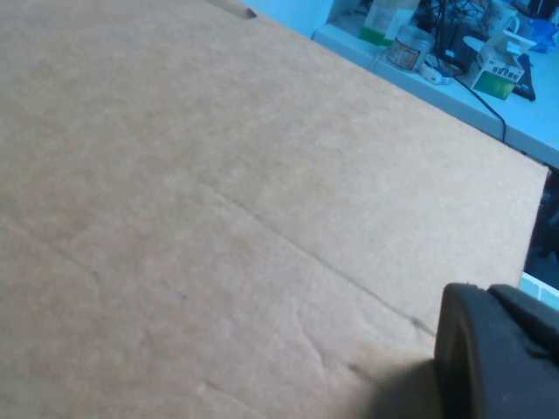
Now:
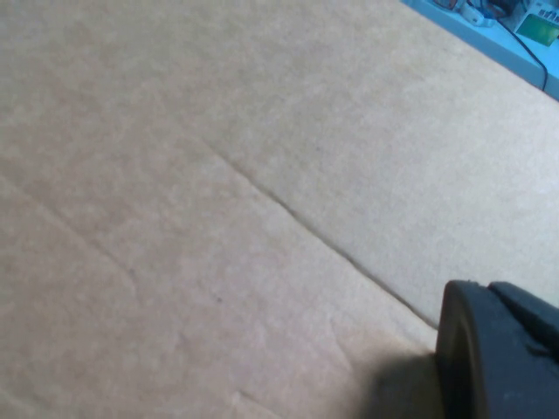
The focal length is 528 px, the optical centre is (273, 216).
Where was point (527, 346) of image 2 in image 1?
on the gripper
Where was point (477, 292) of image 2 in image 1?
on the gripper
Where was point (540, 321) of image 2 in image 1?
on the gripper
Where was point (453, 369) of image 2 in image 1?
on the gripper
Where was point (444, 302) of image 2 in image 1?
on the gripper
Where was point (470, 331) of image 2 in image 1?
on the gripper
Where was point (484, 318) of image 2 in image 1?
on the gripper
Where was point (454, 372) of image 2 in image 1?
on the gripper
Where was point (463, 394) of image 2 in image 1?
on the gripper
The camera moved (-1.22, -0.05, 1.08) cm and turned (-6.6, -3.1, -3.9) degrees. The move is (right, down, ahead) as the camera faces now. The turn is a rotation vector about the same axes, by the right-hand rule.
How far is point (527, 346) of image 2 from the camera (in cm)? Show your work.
Match in image 1: it moves with the camera, so can't triangulate
Estimated depth: about 9.0 cm
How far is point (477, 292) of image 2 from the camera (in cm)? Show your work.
Match in image 1: it moves with the camera, so can't triangulate
Estimated depth: about 11.4 cm
